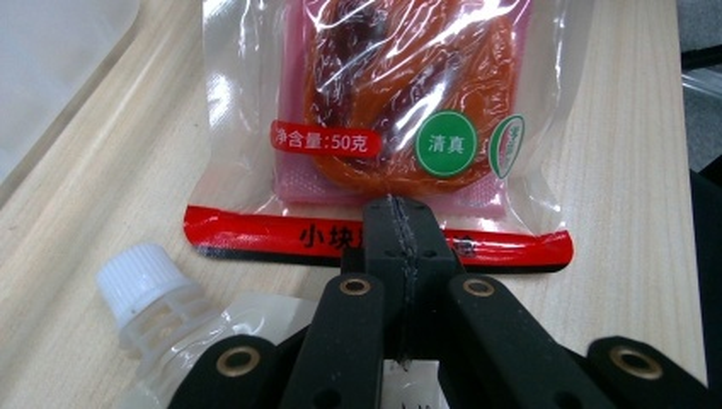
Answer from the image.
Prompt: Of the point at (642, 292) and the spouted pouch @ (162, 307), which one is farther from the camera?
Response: The point at (642, 292) is the farther one.

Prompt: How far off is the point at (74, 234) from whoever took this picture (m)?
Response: Around 0.106 m.

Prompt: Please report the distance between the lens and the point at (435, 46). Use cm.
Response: Close to 9.7 cm.

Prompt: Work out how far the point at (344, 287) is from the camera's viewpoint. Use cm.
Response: Maybe 6.5 cm.

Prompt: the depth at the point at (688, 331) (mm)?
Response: 112 mm.

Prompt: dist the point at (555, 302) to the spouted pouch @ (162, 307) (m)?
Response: Straight line: 0.109 m.

